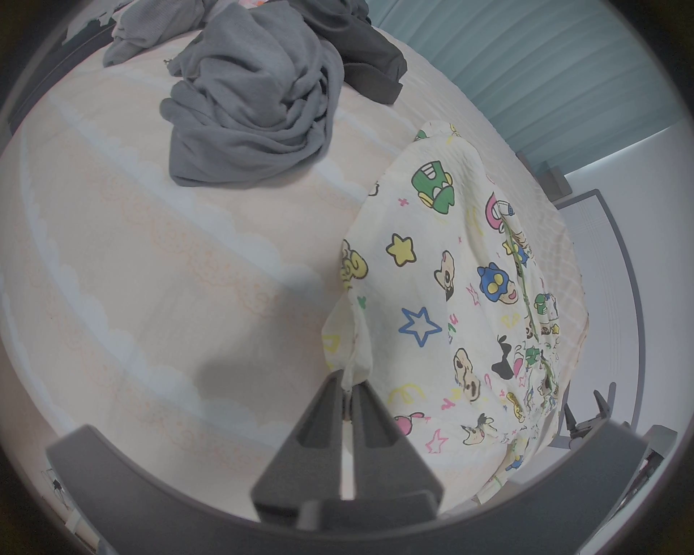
### Does point column 232, row 408 appear closer to the camera than point column 386, row 258 in this picture? Write 1 for yes and 0 for no.
1

### What's the camera's distance to point column 261, row 197?
9.5 cm

### Depth of point column 287, row 278 from the viewer?
9.2 cm

